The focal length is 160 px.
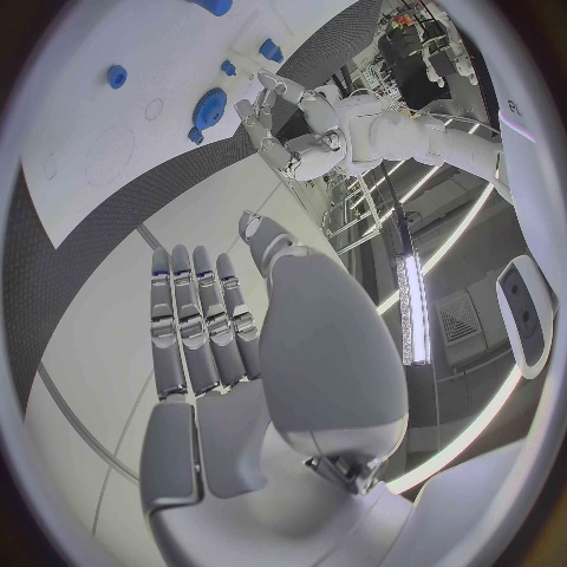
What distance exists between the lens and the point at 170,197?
33.7 centimetres

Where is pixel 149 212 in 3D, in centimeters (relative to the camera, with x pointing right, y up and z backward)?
(-30.4, 13.4, -29.0)

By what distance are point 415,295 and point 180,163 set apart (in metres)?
0.853

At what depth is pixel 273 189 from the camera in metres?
1.306

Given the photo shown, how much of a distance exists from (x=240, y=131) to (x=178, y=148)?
0.738ft

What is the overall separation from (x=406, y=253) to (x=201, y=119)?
2.614 feet

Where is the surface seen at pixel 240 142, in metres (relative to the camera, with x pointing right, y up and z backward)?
(-0.124, 0.366, -0.435)

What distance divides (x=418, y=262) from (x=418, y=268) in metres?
0.022

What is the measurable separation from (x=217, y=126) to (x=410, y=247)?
78.5cm

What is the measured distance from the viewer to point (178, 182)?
32.2 cm

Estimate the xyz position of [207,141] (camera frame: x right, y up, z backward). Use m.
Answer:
(-0.157, 0.250, -0.279)

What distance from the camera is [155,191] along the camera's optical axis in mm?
258

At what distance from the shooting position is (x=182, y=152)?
0.780 feet

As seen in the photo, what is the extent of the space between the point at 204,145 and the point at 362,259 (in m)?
2.878

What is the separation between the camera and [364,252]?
104.58 inches

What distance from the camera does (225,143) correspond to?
0.362 meters

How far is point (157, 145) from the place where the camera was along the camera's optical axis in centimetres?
16.5

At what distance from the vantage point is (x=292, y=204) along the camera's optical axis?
1303 mm
